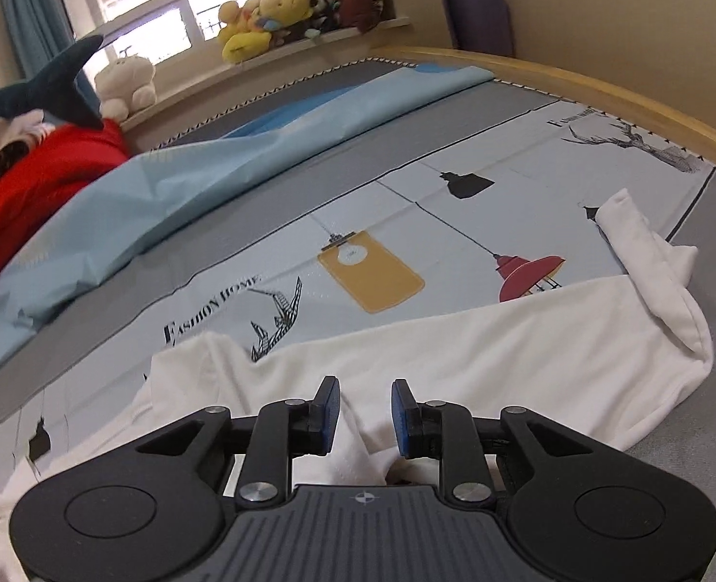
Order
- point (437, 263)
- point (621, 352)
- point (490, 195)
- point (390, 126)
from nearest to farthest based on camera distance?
point (621, 352) < point (437, 263) < point (490, 195) < point (390, 126)

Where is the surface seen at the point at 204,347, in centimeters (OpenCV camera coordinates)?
(-14.5, 5.2, 31.9)

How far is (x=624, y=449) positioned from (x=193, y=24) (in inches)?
84.57

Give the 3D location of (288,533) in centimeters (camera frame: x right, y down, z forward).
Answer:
(-1.1, 3.7, 4.6)

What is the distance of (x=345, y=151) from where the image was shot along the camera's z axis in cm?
54.4

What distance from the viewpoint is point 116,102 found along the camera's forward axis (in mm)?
831

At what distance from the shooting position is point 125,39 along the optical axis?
121.8 centimetres

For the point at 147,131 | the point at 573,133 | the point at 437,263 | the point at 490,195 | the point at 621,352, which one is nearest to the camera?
the point at 621,352

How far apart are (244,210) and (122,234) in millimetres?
211

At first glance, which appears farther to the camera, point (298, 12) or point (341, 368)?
point (298, 12)

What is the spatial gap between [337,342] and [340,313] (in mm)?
30

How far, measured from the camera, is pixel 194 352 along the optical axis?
0.317m

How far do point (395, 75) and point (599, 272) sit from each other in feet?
2.400

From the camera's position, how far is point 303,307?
32.4cm

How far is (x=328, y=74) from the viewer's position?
1.005 meters

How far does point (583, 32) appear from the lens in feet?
2.221

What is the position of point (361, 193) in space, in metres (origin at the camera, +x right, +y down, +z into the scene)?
(0.004, -0.120, 0.437)

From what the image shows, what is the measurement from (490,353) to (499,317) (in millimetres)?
34

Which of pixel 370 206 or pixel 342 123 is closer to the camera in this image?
pixel 370 206

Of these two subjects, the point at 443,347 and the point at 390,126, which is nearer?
the point at 443,347

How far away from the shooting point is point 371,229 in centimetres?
37.9

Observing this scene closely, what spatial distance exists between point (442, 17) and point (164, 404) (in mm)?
1261

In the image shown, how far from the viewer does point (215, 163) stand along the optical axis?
545 millimetres
